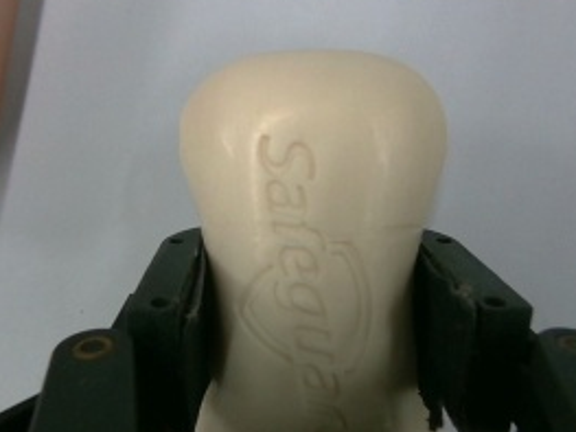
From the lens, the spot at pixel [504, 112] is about 13 centimeters away.
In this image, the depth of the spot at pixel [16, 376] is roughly 13 centimeters.
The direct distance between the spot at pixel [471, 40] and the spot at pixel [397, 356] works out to 9 centimeters.
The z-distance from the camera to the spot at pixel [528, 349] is 6 centimeters.
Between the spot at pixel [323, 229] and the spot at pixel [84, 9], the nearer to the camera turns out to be the spot at pixel [323, 229].
